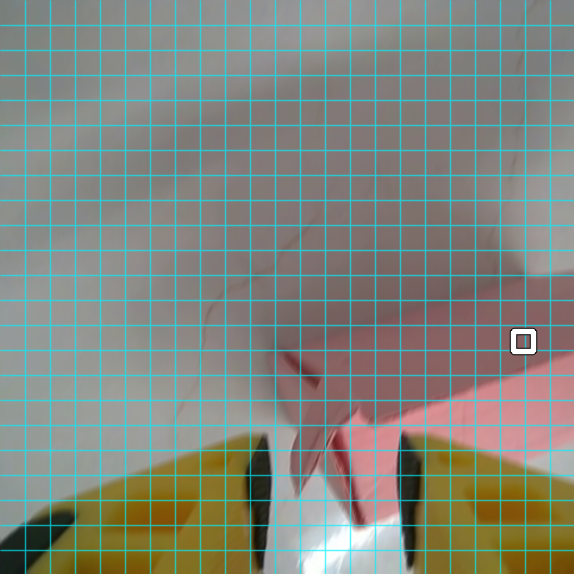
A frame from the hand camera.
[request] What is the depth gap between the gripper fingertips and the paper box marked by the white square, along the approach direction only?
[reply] 5.5 centimetres from the fingertips.
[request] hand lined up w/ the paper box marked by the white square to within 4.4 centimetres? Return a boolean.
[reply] false
